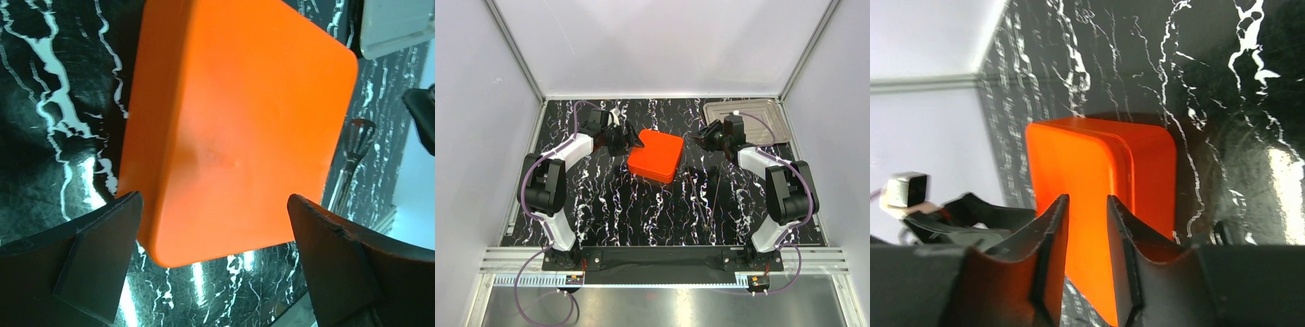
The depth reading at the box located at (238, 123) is 17.2 cm.
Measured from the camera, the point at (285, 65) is 18.5 cm away.
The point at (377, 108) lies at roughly 47.2 cm from the camera.
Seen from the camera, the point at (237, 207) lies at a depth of 19.5 cm.
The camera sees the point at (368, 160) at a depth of 51.4 cm.
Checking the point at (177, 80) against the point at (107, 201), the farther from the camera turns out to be the point at (107, 201).
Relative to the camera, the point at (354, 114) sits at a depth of 42.1 cm.
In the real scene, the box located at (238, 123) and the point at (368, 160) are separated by 44.3 cm, point to point.
